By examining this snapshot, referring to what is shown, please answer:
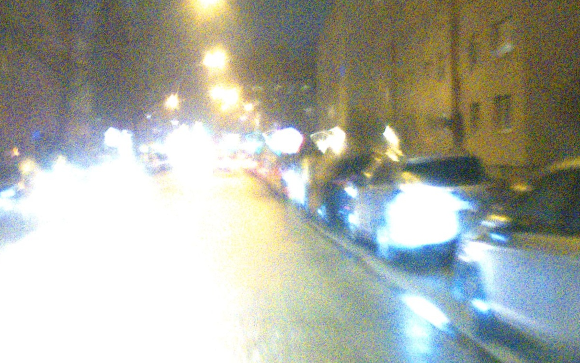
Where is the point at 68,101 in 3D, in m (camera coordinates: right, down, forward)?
(-14.35, -4.90, 49.12)

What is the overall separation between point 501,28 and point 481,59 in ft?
7.39

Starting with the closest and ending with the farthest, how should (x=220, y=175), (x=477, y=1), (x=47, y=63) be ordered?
1. (x=477, y=1)
2. (x=47, y=63)
3. (x=220, y=175)

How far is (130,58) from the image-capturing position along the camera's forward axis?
47.8 metres

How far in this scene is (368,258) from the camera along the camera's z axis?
11.1 meters

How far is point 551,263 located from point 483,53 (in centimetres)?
2847

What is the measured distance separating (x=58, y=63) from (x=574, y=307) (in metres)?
43.1

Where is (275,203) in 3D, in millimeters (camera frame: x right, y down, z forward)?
(-521, 719, 26966)

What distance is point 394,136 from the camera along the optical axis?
4194cm

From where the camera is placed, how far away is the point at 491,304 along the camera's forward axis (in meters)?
6.65

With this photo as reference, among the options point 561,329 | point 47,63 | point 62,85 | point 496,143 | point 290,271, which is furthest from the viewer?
point 62,85

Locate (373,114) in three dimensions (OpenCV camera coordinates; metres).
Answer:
(6.91, -5.30, 64.83)

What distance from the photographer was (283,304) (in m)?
8.21

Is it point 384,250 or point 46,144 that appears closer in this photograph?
point 384,250

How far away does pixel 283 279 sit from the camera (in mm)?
9963

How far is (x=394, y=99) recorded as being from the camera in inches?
2223

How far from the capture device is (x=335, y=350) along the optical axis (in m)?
6.51

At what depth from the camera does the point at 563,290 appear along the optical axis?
5.36m

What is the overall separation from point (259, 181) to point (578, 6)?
24.3 m

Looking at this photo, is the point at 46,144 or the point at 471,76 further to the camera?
the point at 46,144

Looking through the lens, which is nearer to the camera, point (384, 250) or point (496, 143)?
point (384, 250)

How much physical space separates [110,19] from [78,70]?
3765 millimetres

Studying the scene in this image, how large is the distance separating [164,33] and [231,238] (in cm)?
3723
